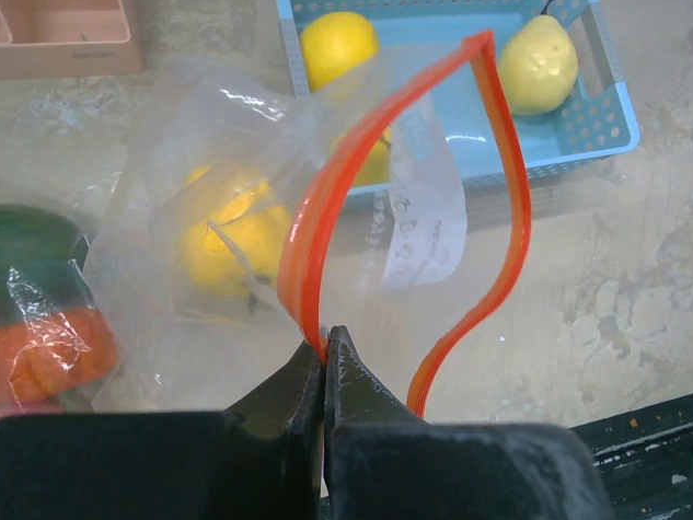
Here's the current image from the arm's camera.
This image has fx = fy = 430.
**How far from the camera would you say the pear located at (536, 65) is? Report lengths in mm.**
383 millimetres

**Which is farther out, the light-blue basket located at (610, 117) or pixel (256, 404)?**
the light-blue basket located at (610, 117)

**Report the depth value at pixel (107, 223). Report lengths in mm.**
345 millimetres

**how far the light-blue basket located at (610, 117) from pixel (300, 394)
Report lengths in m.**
0.424 metres

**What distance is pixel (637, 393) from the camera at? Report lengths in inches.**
16.7 inches

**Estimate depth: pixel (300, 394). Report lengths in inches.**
3.4 inches

